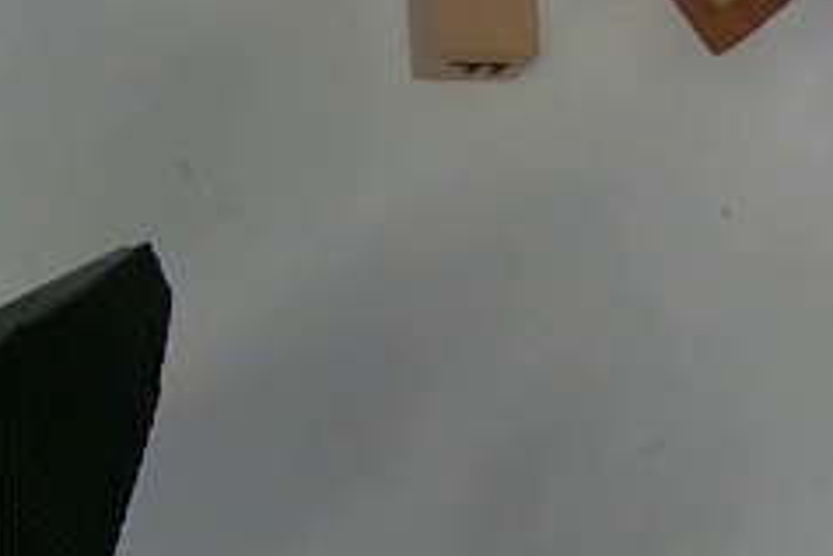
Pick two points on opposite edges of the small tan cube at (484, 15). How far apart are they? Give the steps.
True span ≈ 3.6 cm
Opposite edges: (411, 15), (537, 15)
Span in pixels = 537 - 411 = 126 px
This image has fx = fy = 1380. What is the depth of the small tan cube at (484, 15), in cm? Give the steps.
Distance = focal length · true span / span in pixels = 1380 · 3.6 / 126 = 39.4 cm
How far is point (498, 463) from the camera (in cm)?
38.9
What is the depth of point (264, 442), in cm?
36.5
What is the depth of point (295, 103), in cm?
38.9
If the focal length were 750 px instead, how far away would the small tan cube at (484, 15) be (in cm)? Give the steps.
Distance = focal length · true span / span in pixels = 750 · 3.6 / 126 = 21.4 cm
